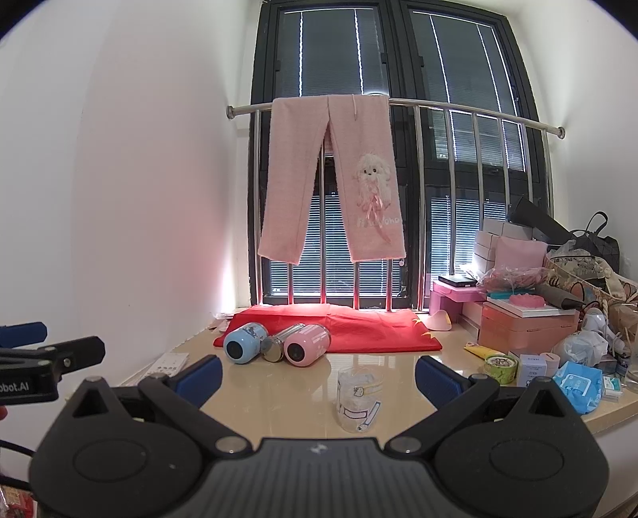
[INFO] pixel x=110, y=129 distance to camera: 451 millimeters
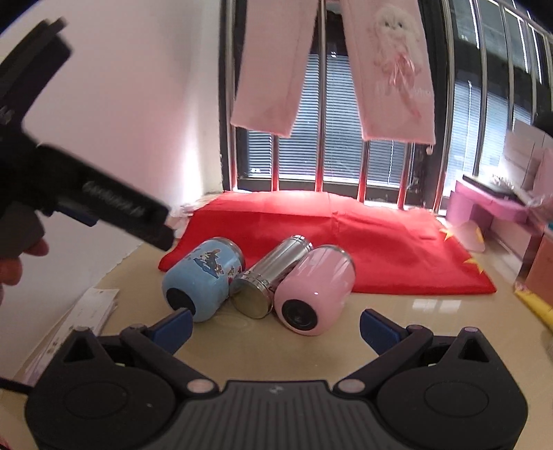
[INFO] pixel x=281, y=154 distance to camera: 756 millimeters
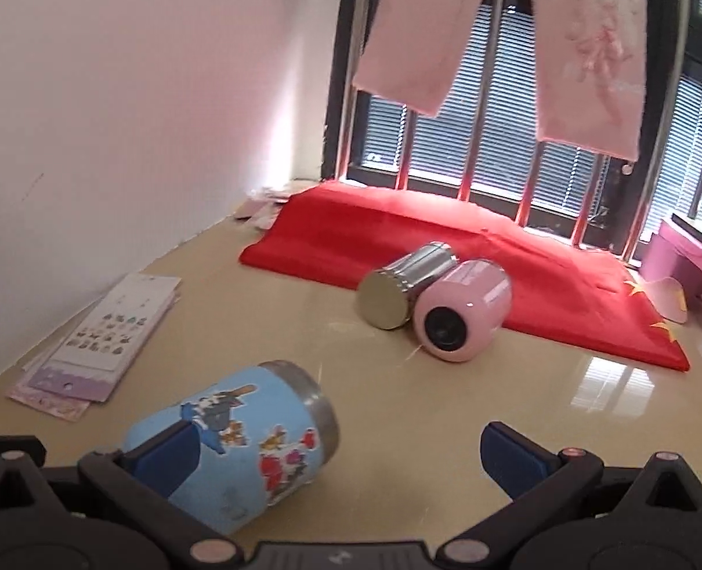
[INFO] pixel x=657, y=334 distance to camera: 510 millimeters
